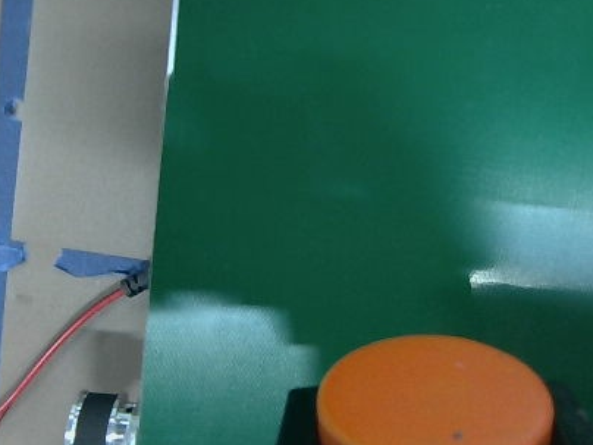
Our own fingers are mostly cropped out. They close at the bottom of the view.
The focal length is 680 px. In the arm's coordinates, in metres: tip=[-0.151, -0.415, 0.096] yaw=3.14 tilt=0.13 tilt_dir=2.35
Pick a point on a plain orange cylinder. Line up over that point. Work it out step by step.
Plain orange cylinder: pixel (435, 420)
Where the gripper would land: (409, 373)
Gap right in the picture ≈ -0.003 m
Gap up in the picture ≈ 0.019 m (measured parallel to the ground, though from here the point appears below the landing spot)
Picture right, in the arm's axes = (cos(yaw), sin(yaw)) = (cos(3.14), sin(3.14)) = (-1.000, 0.002)
Picture up, in the arm's axes = (-sin(yaw), cos(yaw)) = (-0.002, -1.000)
Move = gap right * picture right + gap up * picture up = -0.003 * (-1.000, 0.002) + 0.019 * (-0.002, -1.000) = (0.003, -0.019) m
New position = tip + move = (-0.151, -0.415) + (0.003, -0.019) = (-0.148, -0.434) m
Distance to move = sqrt(0.003^2 + (-0.019)^2) = 0.019 m
Already lined up (within 0.02 m)? 0.019 < 0.02, so yes
